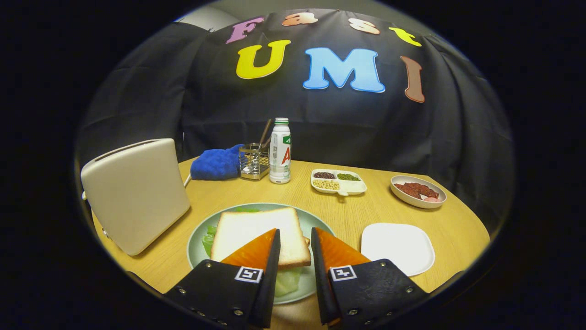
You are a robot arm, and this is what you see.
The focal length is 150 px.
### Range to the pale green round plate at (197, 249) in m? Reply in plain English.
The picture puts the pale green round plate at (197, 249) at a depth of 0.139m.

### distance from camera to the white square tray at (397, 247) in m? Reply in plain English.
Judging by eye, the white square tray at (397, 247) is 0.175m from the camera.

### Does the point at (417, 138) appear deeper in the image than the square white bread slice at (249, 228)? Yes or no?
yes

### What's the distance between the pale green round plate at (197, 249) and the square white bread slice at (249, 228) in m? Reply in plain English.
The distance separating the pale green round plate at (197, 249) and the square white bread slice at (249, 228) is roughly 0.092m.

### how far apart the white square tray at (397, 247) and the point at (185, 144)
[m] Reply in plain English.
As the crow flies, the white square tray at (397, 247) to the point at (185, 144) is 1.224m.

